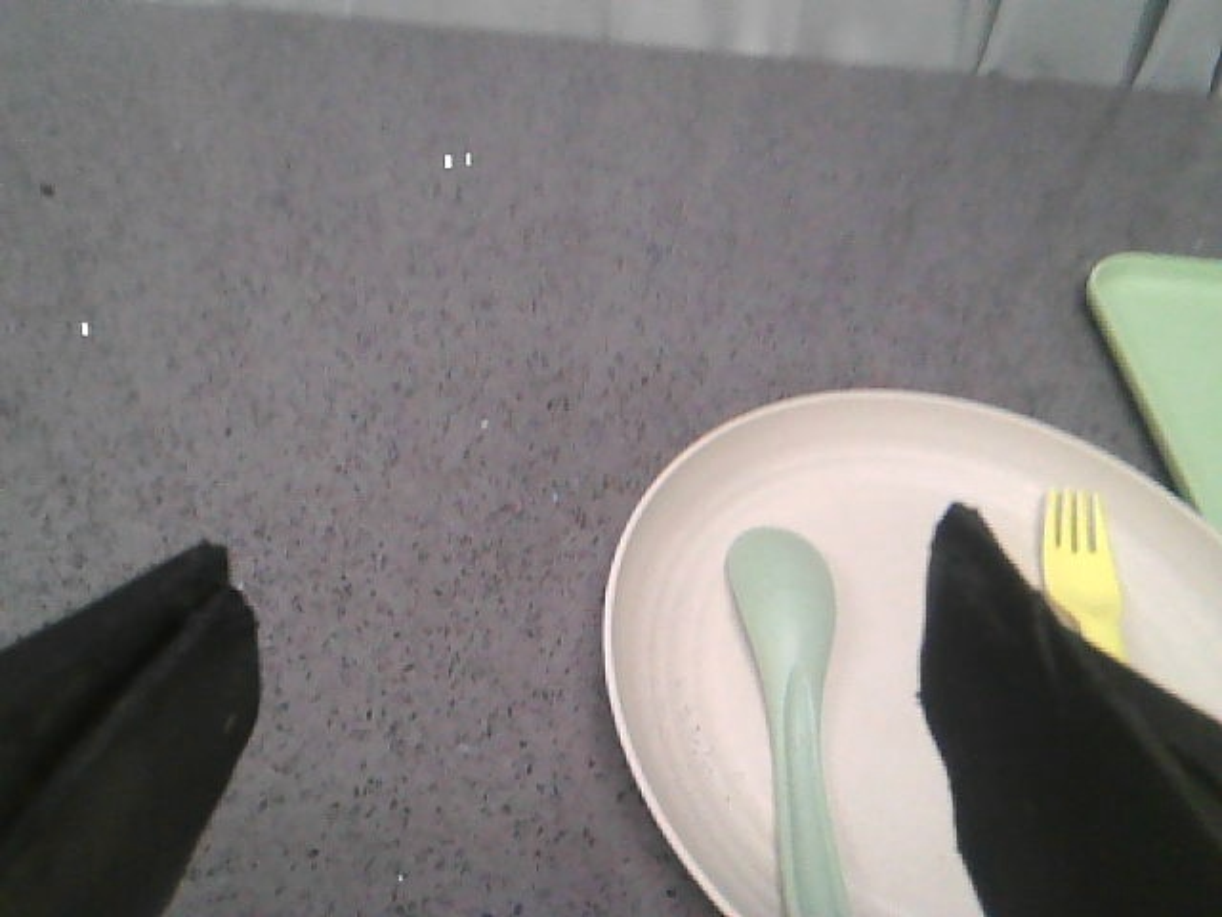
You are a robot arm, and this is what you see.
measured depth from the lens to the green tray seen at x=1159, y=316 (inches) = 18.3
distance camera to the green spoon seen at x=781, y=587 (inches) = 12.6
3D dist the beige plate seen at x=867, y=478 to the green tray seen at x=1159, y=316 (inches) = 8.2
